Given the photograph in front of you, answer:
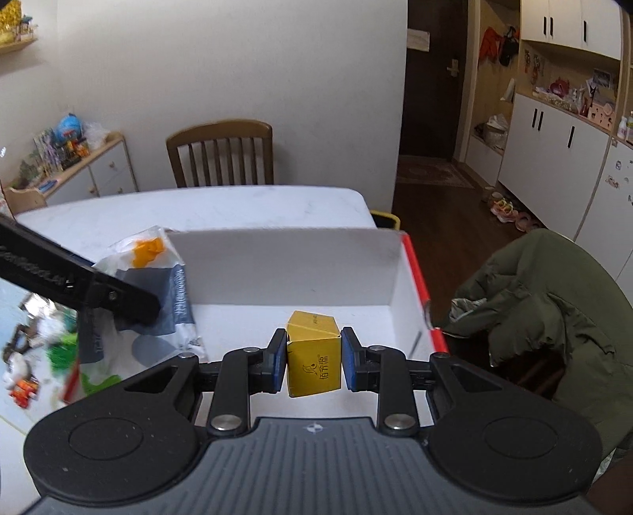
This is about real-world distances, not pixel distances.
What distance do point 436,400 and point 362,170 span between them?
1.308 meters

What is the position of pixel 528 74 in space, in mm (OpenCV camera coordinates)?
(1655, -1457, 1459)

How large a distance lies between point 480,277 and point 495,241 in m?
1.391

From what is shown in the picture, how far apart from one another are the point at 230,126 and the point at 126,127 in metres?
0.562

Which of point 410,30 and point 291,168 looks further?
point 410,30

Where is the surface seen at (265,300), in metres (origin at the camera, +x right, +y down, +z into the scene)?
(-0.057, 0.043, 0.349)

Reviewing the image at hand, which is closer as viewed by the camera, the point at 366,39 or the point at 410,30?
the point at 366,39

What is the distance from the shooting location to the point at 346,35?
0.893 m

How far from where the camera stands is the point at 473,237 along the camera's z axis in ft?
5.708

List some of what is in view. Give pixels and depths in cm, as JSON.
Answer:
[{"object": "small yellow carton", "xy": [315, 359], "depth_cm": 13.1}, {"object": "packet", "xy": [158, 277], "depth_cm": 16.8}, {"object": "wooden chair", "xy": [222, 159], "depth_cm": 115.1}, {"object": "green coat", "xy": [554, 301], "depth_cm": 41.5}]

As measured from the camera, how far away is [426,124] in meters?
2.508

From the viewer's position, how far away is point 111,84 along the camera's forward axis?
3.025 feet

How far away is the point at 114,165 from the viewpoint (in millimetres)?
1054

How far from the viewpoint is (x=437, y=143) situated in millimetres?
2641

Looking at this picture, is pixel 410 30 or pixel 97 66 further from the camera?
pixel 410 30

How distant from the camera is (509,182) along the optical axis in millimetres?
1901

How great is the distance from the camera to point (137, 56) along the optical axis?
2.837ft

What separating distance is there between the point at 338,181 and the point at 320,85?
448 millimetres
